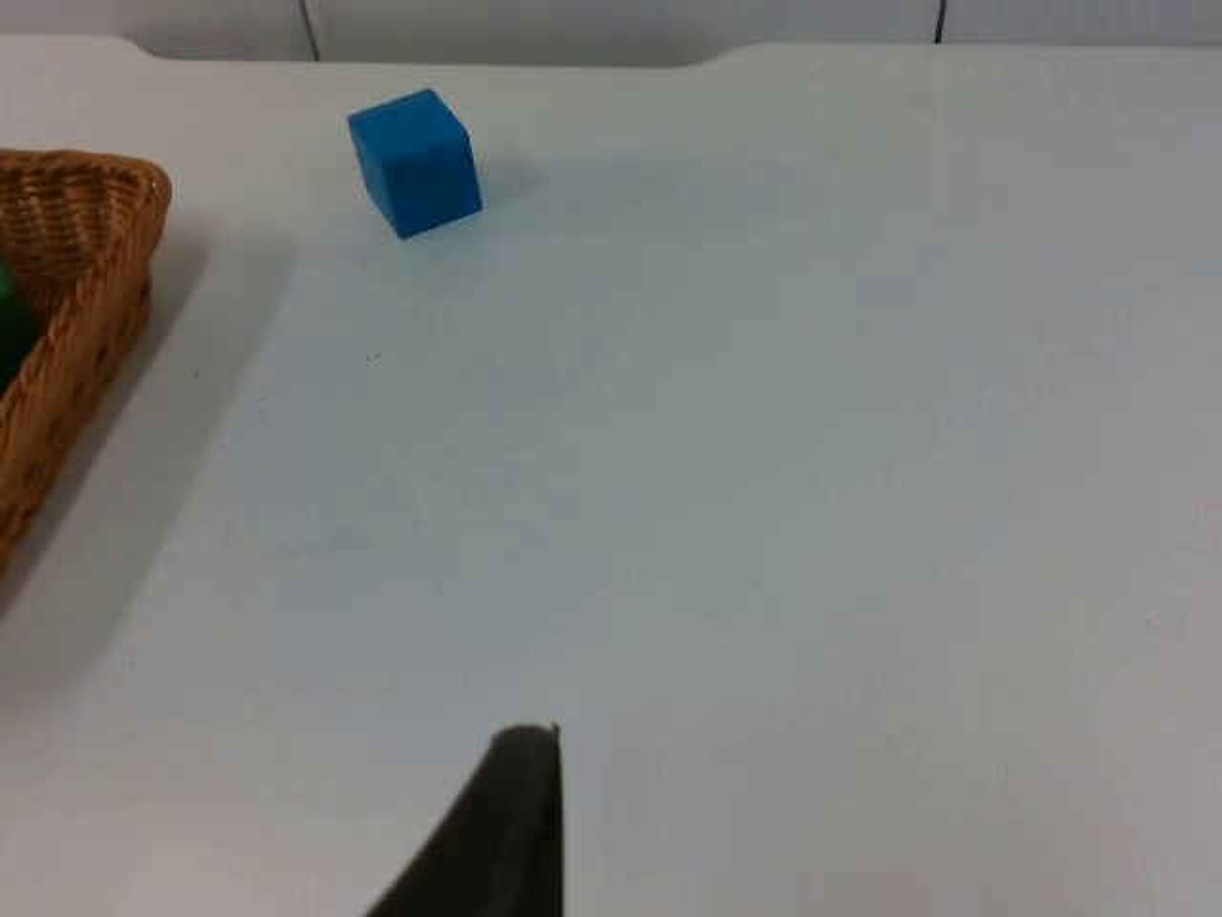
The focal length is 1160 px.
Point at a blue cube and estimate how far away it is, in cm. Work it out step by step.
Position in the image: (413, 148)
Edge pixels: (395, 99), (439, 223)
Span in pixels = sqrt((439 - 395)^2 + (223 - 99)^2) = 132 px
Real span ≈ 6.7 cm
Depth = focal length * real span / span in pixels = 1160 * 6.7 / 132 = 58.9 cm
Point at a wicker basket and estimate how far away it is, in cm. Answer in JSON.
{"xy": [83, 214], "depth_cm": 58.6}
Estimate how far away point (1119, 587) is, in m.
0.45
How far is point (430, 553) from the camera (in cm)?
48.7
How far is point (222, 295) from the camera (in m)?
0.60
